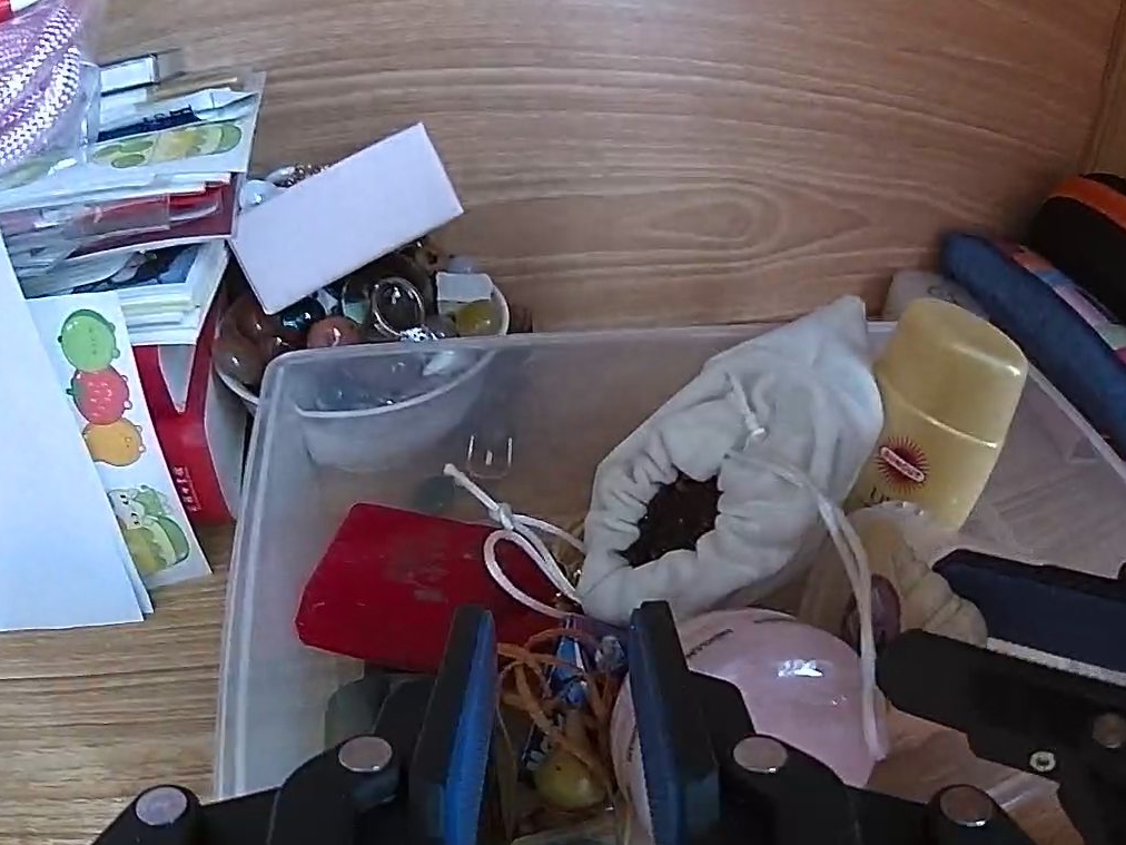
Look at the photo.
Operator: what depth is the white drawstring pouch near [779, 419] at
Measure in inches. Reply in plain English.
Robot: The white drawstring pouch near [779, 419] appears at a camera distance of 6.3 inches.
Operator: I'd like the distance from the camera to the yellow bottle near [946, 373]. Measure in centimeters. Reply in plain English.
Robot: The camera sees the yellow bottle near [946, 373] at a depth of 15.9 centimeters.
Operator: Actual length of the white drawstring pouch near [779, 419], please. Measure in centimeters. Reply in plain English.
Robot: The object referred to as the white drawstring pouch near [779, 419] is roughly 9.5 centimeters long.
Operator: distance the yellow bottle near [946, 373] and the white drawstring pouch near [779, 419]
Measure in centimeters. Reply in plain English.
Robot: The segment joining the yellow bottle near [946, 373] and the white drawstring pouch near [779, 419] has a length of 4.9 centimeters.
